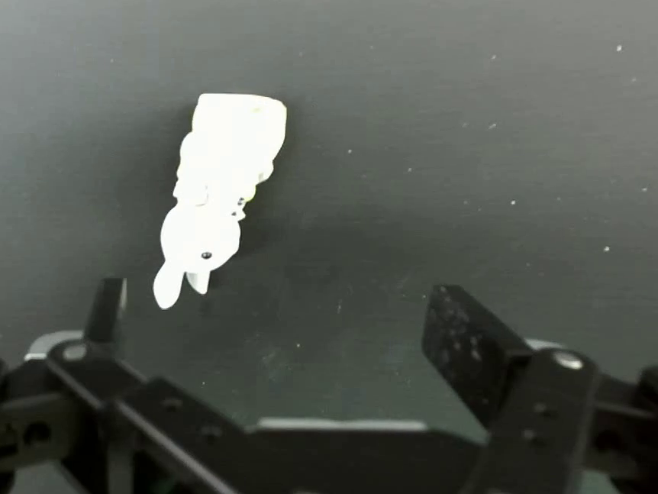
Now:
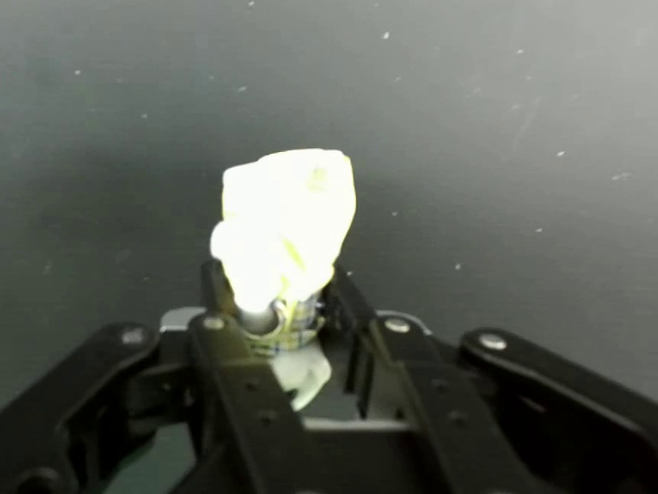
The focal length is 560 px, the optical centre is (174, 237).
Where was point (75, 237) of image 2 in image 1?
[360, 277]
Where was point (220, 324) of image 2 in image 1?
on the gripper
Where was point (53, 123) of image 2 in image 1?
[334, 194]
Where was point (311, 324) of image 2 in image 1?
moved
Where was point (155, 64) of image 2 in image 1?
[415, 125]
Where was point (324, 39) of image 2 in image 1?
[563, 63]
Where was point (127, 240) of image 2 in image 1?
[404, 269]
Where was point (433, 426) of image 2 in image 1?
on the gripper
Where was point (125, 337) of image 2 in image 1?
on the gripper
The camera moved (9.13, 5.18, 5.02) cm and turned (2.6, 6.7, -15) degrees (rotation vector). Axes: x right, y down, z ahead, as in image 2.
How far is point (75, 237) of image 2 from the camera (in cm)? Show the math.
Same point in image 1: (360, 277)
Lens distortion: small
Corrected for the turn = (360, 277) rotated by (-2.6, -6.7, 15) degrees = (272, 338)
Parallax in x = 272 - 75 = 197 px
Pixels from centre = 272 - 174 = 98 px
Depth = (focal length * move right - pixels from centre * move ahead) / parallax = (560 * 9.13 - 98 * 5.02) / 197 = (5112.8 - 491.96) / 197 = 4620.84 / 197 = 23.5 cm
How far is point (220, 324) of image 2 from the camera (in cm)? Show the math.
Same point in image 1: it moves with the camera, so can't triangulate
Depth ≈ 12.8 cm
